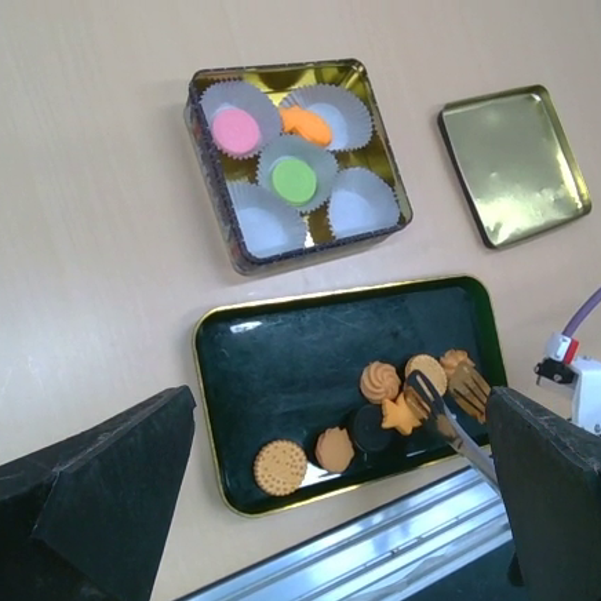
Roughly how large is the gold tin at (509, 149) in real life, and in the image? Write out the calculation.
Actual size ~ 17.3 cm
Opposite edges: (489, 96), (541, 231)
Apparent size = sqrt((541 - 489)**2 + (231 - 96)**2) = 145 px
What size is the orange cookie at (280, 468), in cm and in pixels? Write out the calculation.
Actual size ~ 4.8 cm
Opposite edges: (280, 440), (280, 495)
Apparent size = 495 - 440 = 55 px
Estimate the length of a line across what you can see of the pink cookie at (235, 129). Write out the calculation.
Actual size ~ 4.5 cm
Opposite edges: (235, 108), (235, 155)
Apparent size = 155 - 108 = 47 px
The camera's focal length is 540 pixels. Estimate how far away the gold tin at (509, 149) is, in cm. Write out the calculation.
Distance = focal length * actual size / apparent size = 540 * 17.3 / 145 = 64.4 cm
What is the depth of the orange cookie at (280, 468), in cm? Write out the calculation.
Distance = focal length * actual size / apparent size = 540 * 4.8 / 55 = 47.1 cm
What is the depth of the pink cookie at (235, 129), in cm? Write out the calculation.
Distance = focal length * actual size / apparent size = 540 * 4.5 / 47 = 51.7 cm
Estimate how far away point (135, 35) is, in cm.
48.3
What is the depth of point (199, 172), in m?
0.49
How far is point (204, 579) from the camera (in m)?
0.45
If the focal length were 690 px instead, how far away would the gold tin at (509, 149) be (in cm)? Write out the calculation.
Distance = focal length * actual size / apparent size = 690 * 17.3 / 145 = 82.3 cm
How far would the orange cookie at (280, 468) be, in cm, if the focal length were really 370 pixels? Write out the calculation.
Distance = focal length * actual size / apparent size = 370 * 4.8 / 55 = 32.3 cm
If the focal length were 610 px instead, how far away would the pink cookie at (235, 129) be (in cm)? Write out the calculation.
Distance = focal length * actual size / apparent size = 610 * 4.5 / 47 = 58.4 cm
